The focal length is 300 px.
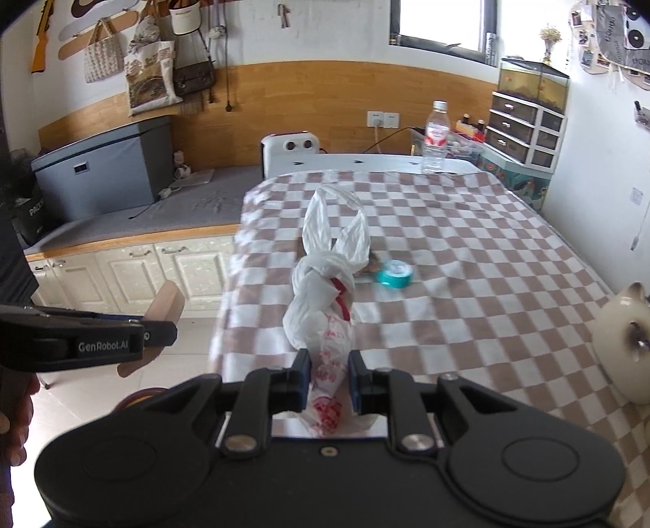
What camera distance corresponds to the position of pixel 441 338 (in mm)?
342

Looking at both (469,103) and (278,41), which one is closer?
(278,41)

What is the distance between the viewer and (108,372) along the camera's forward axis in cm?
105.4

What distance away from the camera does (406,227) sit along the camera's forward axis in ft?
1.779

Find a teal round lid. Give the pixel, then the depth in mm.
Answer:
(394, 273), 413 mm

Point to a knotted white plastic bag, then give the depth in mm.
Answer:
(329,293), 145 mm

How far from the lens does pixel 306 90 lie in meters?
1.239

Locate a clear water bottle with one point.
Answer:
(435, 138)

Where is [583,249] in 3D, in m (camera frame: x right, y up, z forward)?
(1.049, 0.134, 0.933)

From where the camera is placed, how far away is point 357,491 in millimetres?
43

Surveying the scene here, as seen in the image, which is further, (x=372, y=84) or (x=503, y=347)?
(x=372, y=84)

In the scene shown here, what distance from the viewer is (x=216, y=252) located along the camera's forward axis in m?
1.111

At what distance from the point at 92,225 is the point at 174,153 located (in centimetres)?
55.7

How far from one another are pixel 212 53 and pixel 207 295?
1.156 metres

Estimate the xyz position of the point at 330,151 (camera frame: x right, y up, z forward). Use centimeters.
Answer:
(-0.7, 67.1, 145.1)

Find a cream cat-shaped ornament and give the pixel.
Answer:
[626, 337]

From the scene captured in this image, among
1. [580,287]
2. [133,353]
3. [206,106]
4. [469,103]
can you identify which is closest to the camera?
[133,353]

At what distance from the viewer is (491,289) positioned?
41.3cm

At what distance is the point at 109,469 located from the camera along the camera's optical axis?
38 millimetres

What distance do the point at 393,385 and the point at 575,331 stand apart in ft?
1.412

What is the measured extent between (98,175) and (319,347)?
1427mm
